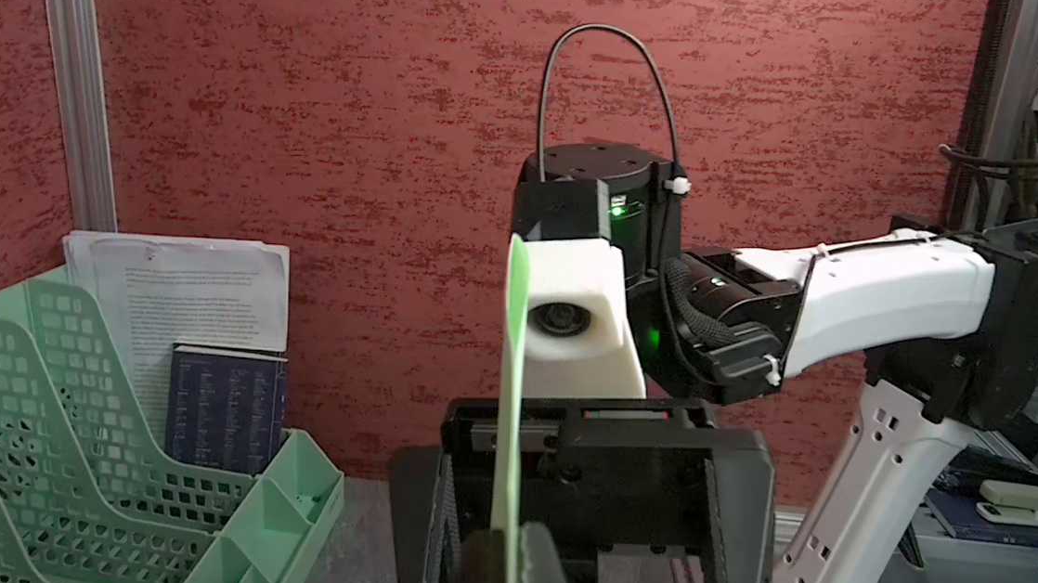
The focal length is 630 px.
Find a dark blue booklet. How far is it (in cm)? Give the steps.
Position in the image: (226, 393)
Opposite edges: (168, 403), (284, 415)
Size in pixels = sqrt((284 - 168)^2 + (415 - 403)^2) = 117 px
True size: about 13.2 cm
Distance = focal length * true size / size in pixels = 630 * 13.2 / 117 = 71.1 cm
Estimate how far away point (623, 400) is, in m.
0.245
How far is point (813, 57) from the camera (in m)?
0.686
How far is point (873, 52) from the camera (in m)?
0.682
